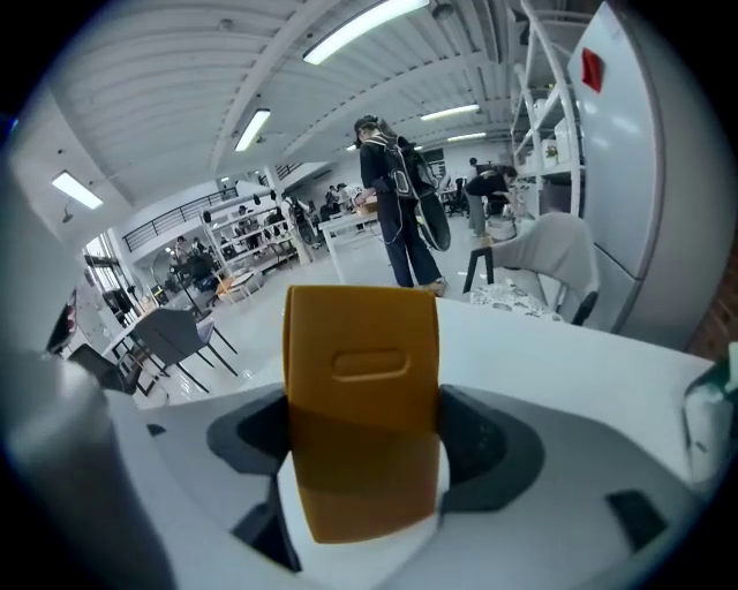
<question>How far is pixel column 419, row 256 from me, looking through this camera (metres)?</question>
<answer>1.506 m</answer>
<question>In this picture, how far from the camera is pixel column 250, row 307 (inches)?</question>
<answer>99.4 in</answer>
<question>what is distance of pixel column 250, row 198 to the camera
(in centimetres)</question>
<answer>349.8 cm</answer>
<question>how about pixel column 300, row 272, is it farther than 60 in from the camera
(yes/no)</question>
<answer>yes</answer>
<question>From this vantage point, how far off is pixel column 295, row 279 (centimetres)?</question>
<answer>304.0 cm</answer>
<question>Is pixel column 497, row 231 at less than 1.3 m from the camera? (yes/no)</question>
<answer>no</answer>
